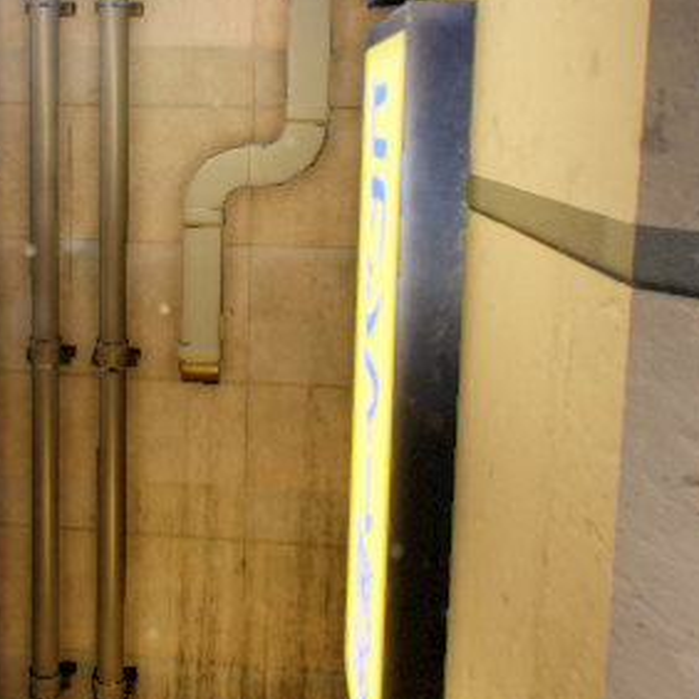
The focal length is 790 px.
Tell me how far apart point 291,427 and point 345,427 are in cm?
40

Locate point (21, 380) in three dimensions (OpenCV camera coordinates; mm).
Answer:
(-2507, 248, 5864)

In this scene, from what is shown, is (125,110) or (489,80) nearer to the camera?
(489,80)

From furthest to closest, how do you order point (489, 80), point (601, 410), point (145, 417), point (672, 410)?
point (145, 417) → point (489, 80) → point (601, 410) → point (672, 410)

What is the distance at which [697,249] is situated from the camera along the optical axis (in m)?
2.21

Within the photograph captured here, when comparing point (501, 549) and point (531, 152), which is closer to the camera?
point (531, 152)

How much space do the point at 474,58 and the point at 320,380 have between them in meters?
2.96

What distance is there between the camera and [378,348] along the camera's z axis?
470 centimetres

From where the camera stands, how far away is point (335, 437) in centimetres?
624

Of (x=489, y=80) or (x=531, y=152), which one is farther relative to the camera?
(x=489, y=80)

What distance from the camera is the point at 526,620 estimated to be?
3.31 m

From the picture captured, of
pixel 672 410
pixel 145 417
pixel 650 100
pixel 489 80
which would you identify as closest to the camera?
pixel 650 100

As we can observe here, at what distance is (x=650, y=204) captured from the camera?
2.24 m

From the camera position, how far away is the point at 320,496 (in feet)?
20.9

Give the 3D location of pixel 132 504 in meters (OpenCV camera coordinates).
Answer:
(-1.69, 1.16, 6.24)

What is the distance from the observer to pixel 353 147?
561cm

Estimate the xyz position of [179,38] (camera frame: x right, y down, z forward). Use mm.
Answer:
(-1185, -2204, 5244)

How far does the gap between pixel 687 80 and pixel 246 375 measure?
4.33 meters

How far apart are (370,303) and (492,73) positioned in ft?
6.04

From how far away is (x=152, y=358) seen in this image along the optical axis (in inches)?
233

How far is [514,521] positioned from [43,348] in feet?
11.3

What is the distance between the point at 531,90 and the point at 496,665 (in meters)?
2.29

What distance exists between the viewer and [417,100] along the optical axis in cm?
378
